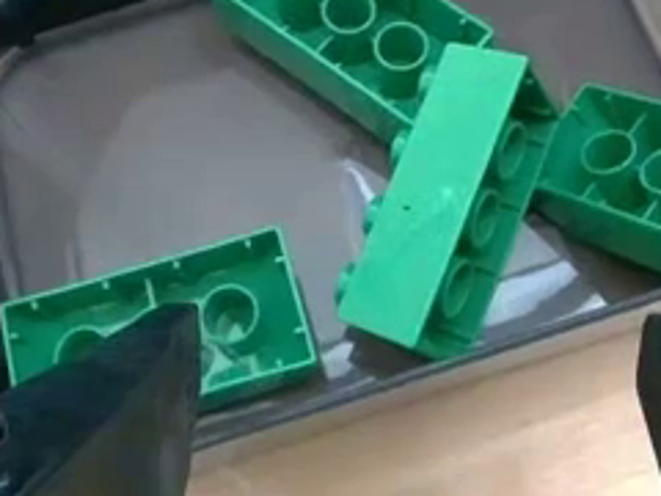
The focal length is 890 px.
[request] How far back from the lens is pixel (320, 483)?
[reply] about 208 mm
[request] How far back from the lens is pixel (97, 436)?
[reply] about 76 mm
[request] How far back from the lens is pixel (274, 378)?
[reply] about 191 mm
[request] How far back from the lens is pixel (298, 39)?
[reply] about 220 mm
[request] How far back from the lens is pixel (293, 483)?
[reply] about 209 mm
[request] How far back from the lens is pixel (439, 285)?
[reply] about 178 mm
